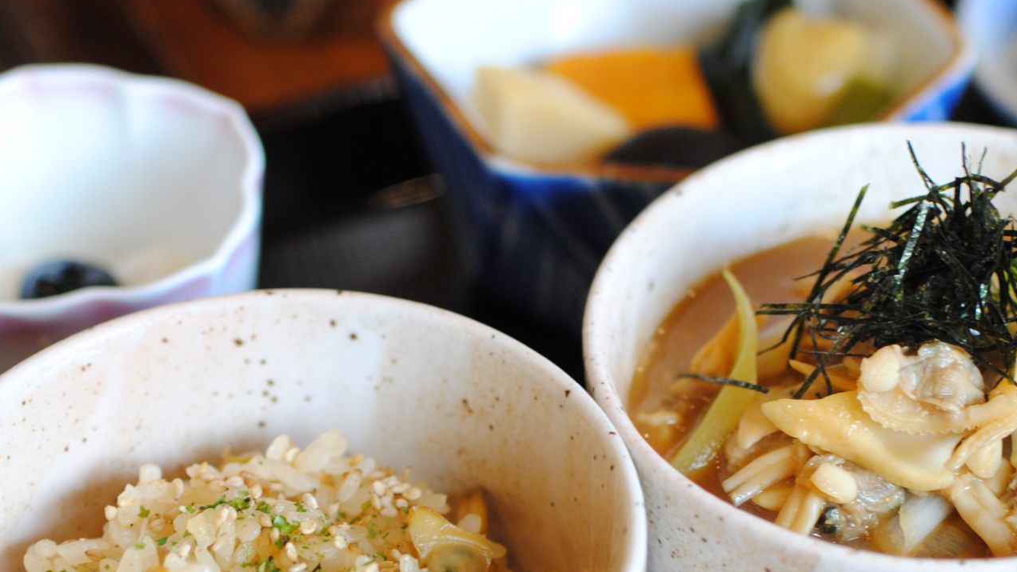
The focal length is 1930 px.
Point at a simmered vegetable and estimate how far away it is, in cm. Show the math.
Pixel: (644, 84)
Edge pixels: (549, 61), (715, 103)
Size in pixels = √((715 - 549)² + (103 - 61)²) = 171 px
Real size ≈ 4.0 cm
Depth = focal length × real size / size in pixels = 1930 × 4.0 / 171 = 45.1 cm
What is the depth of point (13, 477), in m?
0.310
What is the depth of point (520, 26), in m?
0.465
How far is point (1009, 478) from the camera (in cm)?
31.1
